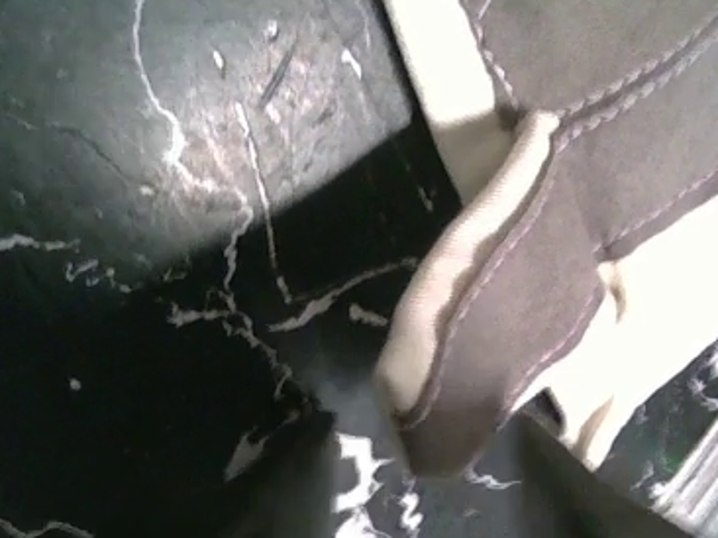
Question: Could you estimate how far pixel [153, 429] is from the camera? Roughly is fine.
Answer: roughly 13 cm

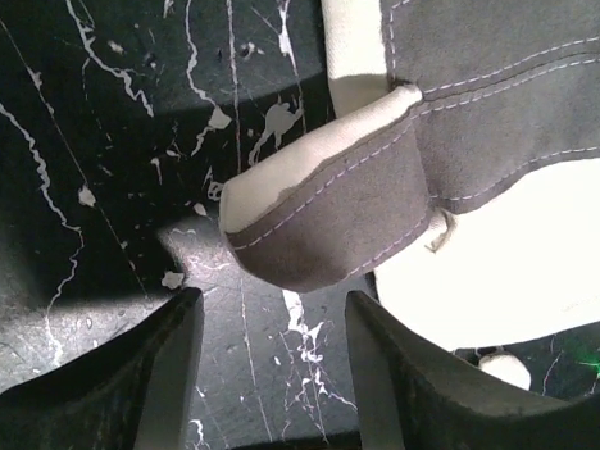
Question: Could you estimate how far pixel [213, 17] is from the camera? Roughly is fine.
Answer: roughly 12 cm

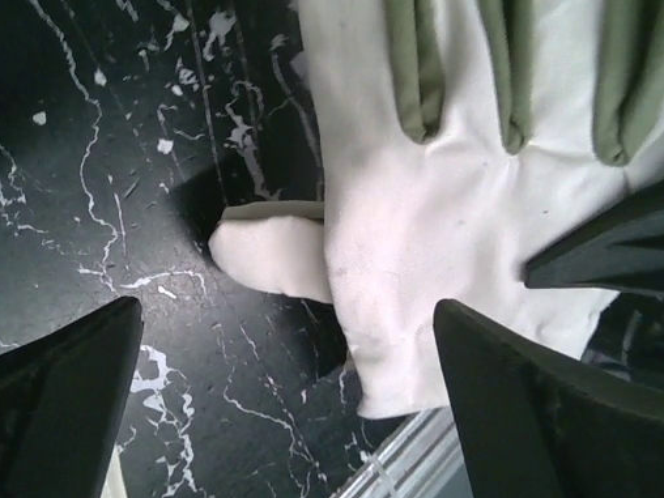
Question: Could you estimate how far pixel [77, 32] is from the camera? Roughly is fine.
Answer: roughly 18 cm

